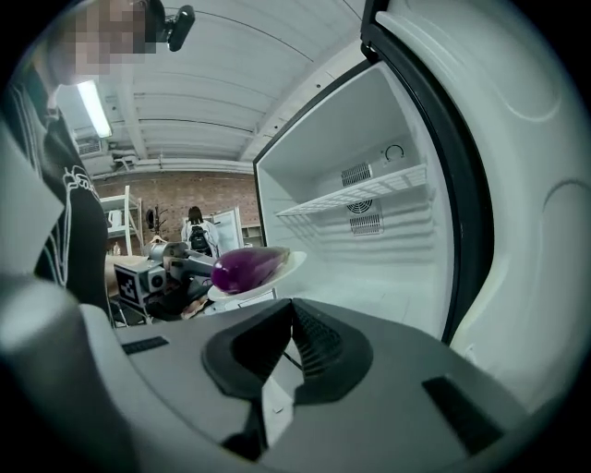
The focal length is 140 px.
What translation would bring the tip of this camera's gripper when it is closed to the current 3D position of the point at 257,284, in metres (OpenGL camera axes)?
(-0.030, -0.001, -0.024)

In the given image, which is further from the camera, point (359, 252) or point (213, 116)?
point (213, 116)

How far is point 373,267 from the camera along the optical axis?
0.363 m

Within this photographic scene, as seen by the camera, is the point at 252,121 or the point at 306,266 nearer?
the point at 306,266

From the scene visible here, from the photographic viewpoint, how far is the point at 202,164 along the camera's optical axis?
7.265 ft

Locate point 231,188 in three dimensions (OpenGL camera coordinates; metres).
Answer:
(-1.372, 0.883, -2.833)

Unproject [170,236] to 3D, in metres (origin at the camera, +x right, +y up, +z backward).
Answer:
(-2.206, -0.120, -2.004)

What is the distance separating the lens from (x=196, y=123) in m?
1.573

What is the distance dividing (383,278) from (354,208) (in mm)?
217

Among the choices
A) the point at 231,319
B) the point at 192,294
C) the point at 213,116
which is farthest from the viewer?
the point at 213,116

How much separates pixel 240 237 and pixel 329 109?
1.903m

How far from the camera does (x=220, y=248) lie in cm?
190.4

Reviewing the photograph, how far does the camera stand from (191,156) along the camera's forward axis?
2286 millimetres

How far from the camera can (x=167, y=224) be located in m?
1.987

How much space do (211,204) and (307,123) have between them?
2867mm

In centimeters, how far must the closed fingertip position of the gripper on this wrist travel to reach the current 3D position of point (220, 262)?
6.8

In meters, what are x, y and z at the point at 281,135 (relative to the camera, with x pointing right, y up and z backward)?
(-0.030, 0.218, -0.287)

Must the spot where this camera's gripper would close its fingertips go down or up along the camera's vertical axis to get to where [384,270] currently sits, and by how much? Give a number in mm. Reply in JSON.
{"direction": "down", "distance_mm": 60}

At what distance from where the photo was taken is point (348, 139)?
0.959 feet

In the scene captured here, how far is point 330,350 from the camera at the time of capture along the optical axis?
0.060 m

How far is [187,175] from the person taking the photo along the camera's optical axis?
2.247 m

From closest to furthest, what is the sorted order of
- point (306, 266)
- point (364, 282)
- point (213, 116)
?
point (364, 282), point (306, 266), point (213, 116)

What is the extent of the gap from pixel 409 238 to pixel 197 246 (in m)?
1.823

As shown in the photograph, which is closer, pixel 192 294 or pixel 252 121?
pixel 192 294

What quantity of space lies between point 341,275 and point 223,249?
1882 millimetres

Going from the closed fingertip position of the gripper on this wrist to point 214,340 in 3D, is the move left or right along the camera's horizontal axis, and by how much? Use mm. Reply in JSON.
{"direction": "left", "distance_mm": 29}

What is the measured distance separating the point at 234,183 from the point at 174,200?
129.0 cm
